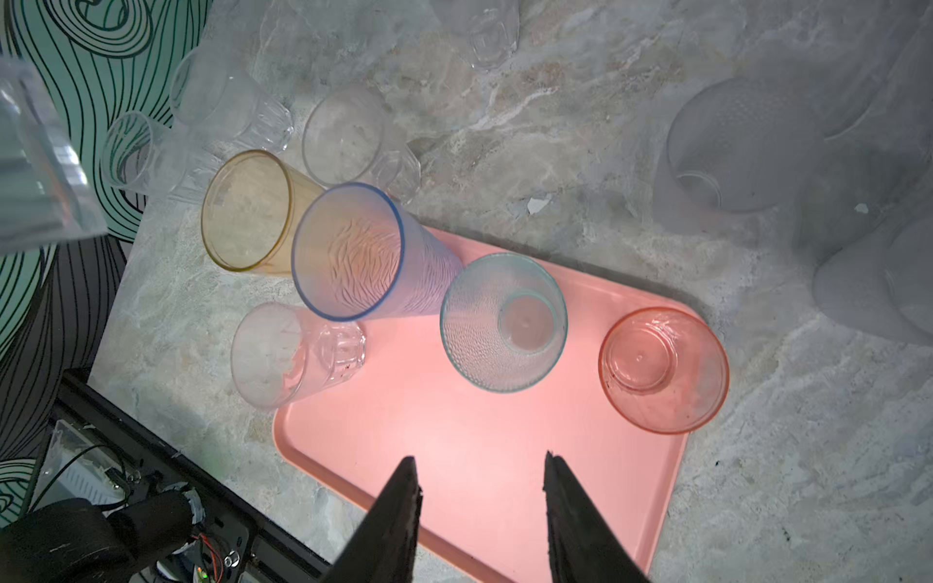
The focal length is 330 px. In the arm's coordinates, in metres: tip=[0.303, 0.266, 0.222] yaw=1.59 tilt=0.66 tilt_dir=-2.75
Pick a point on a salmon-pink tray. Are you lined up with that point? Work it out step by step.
Salmon-pink tray: pixel (477, 438)
Going straight down, the gripper lands at: (538, 383)
Gap right in the picture ≈ -0.057 m
Gap up in the picture ≈ -0.050 m
Picture right, in the arm's axes = (cos(yaw), sin(yaw)) = (cos(1.59), sin(1.59)) = (-0.019, 1.000)
Picture up, in the arm's axes = (-sin(yaw), cos(yaw)) = (-1.000, -0.019)
Move = gap right · picture right + gap up · picture up = -0.057 · (-0.019, 1.000) + (-0.050) · (-1.000, -0.019) = (0.051, -0.056) m
Target = tip + move = (0.303, 0.266) + (0.051, -0.056) = (0.354, 0.210) m
Length of the move = √(0.051² + (-0.056)²) = 0.076 m
Lined up (within 0.02 m)? 0.076 ≥ 0.02, so no
